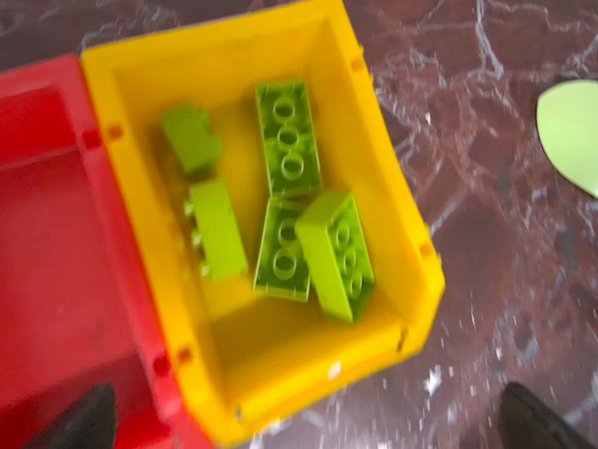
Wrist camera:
Please indicate whether the yellow bin near 260,354 is to the right or left of the gripper jaws in the image.
A) right
B) left
B) left
Say whether the yellow bin near 260,354 appears up or down from the lime green lego near 329,227 in the image.
A) up
B) down
B) down
Is the lime green lego near 329,227 to the left or right of the gripper in the image?
A) left
B) right
B) right
